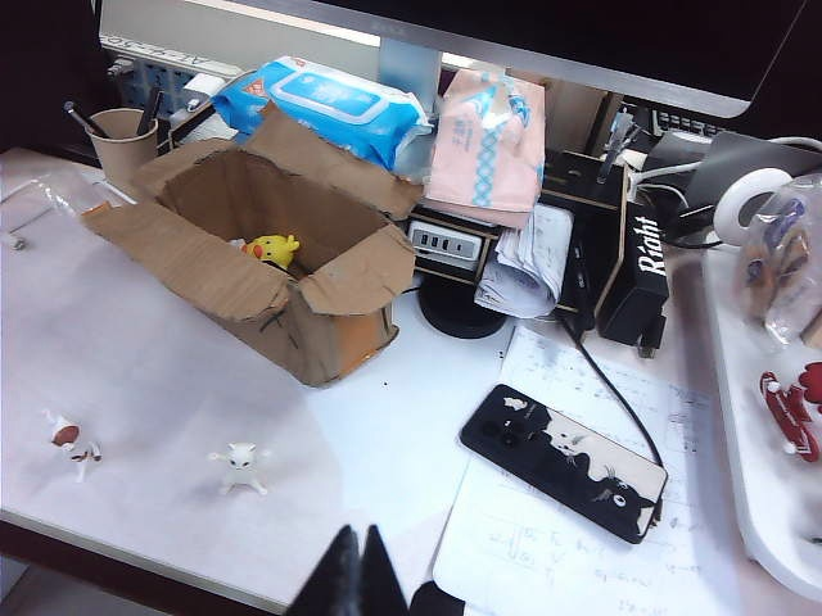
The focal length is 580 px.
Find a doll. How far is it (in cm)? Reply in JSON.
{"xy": [270, 249], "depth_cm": 59.1}
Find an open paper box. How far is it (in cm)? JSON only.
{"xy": [206, 270], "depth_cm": 45.5}
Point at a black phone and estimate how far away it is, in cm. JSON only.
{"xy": [567, 462], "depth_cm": 50.6}
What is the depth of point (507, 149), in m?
0.563
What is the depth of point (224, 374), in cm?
54.6
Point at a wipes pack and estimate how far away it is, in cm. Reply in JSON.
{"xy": [328, 102], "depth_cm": 61.3}
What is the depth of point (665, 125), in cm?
105.2
